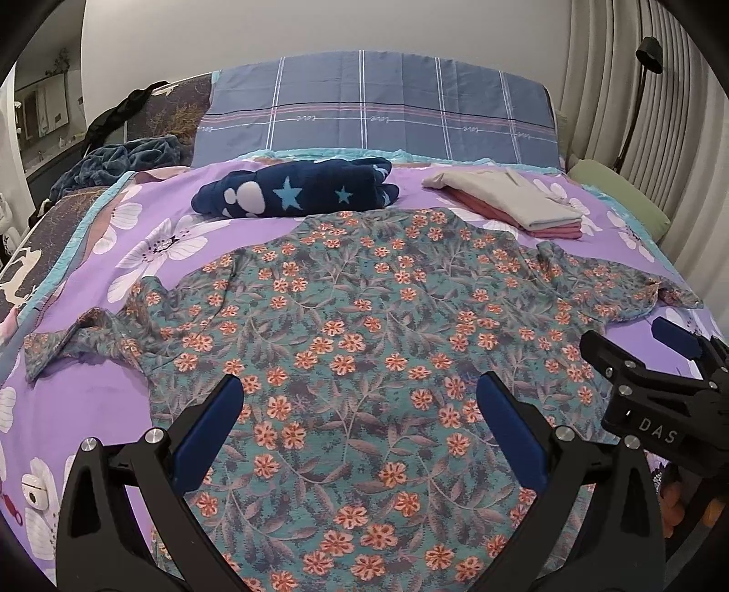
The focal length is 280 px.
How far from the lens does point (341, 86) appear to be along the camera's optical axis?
803mm

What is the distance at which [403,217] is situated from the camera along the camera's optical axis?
0.355m

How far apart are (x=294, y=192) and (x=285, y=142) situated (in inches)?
20.33

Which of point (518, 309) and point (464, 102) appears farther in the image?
point (464, 102)

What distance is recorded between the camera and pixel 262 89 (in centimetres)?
77.5

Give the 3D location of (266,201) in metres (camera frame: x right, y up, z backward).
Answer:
(-0.162, 0.160, -0.440)

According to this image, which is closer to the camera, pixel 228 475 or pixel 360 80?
pixel 228 475

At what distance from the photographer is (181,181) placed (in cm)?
54.1

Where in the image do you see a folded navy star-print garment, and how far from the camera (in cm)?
[296,194], 41.9 cm

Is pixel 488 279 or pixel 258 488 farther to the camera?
pixel 488 279

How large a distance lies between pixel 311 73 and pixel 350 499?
1.164 meters

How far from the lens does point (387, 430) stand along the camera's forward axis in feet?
0.605

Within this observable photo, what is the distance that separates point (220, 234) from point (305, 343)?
0.860ft

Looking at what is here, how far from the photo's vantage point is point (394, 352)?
239 millimetres

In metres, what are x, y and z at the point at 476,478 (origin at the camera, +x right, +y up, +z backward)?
(0.080, -0.128, -0.154)

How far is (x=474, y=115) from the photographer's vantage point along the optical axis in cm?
87.7

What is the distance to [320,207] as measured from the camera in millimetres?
419

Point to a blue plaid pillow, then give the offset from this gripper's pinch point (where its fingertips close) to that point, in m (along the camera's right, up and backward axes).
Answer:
[378,109], offset (0.060, 0.688, -0.699)

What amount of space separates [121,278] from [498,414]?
1.692ft
